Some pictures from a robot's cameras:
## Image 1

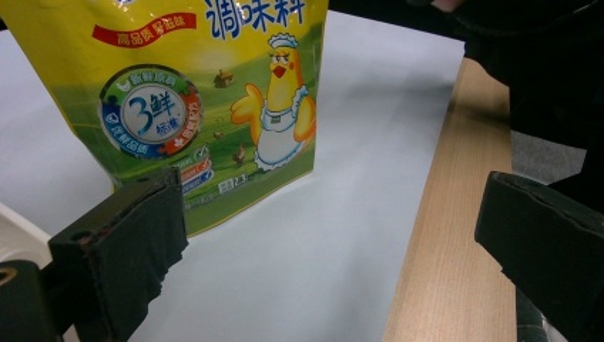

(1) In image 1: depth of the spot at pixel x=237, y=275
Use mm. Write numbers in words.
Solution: One hundred seventy millimetres
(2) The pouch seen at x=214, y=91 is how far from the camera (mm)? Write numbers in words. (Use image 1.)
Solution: One hundred fifty millimetres
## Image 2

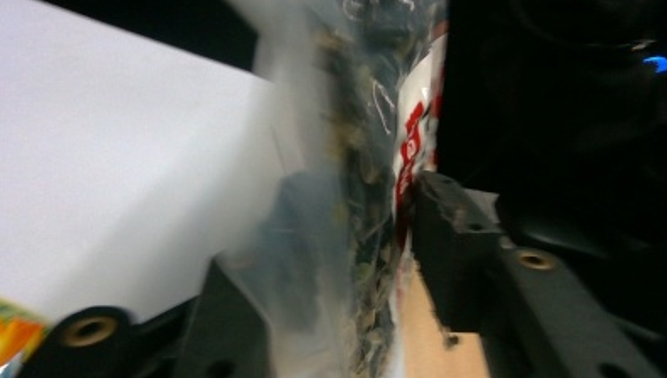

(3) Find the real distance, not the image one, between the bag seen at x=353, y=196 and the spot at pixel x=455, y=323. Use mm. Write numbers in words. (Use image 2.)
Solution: Thirty-six millimetres
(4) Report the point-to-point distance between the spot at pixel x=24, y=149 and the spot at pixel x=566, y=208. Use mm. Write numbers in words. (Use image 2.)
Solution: Four hundred seventy-two millimetres
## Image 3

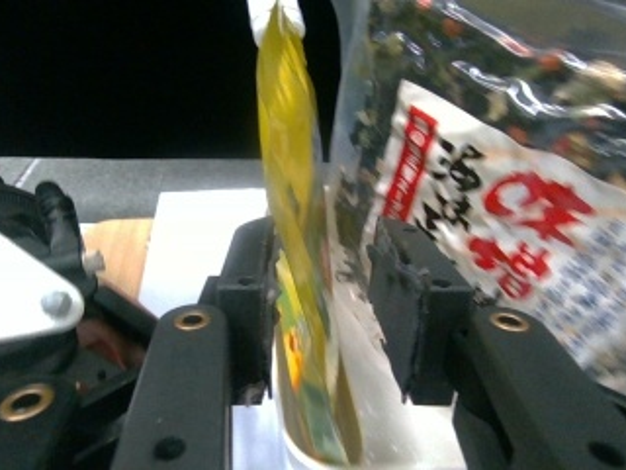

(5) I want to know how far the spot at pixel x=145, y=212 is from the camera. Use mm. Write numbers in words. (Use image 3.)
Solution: One thousand three hundred twenty-seven millimetres
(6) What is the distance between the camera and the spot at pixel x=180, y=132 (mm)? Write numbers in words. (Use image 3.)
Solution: One thousand one hundred seventy-nine millimetres
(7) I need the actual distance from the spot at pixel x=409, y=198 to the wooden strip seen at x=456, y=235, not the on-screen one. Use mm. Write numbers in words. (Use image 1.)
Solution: Forty-six millimetres
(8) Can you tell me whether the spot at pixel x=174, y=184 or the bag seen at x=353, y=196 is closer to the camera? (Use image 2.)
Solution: The bag seen at x=353, y=196
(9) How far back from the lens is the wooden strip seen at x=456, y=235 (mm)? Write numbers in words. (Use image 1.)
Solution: Two hundred thirty-one millimetres
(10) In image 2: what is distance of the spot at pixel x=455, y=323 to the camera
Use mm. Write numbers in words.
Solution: Eighty-two millimetres
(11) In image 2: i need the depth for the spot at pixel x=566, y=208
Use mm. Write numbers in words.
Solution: Three hundred seventy-eight millimetres
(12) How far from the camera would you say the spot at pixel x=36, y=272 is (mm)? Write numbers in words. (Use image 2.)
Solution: One hundred eighty-five millimetres
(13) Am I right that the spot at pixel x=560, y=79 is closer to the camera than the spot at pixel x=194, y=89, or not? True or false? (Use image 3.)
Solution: True
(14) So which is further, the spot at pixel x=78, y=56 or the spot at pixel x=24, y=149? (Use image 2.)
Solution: The spot at pixel x=78, y=56
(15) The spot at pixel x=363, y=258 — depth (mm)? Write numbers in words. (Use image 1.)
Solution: One hundred eighty-seven millimetres
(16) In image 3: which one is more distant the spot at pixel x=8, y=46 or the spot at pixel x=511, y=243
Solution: The spot at pixel x=8, y=46
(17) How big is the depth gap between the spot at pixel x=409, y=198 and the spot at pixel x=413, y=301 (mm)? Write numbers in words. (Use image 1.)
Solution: Thirty-nine millimetres
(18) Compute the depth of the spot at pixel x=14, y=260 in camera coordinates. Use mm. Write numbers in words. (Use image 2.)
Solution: One hundred eighty-six millimetres
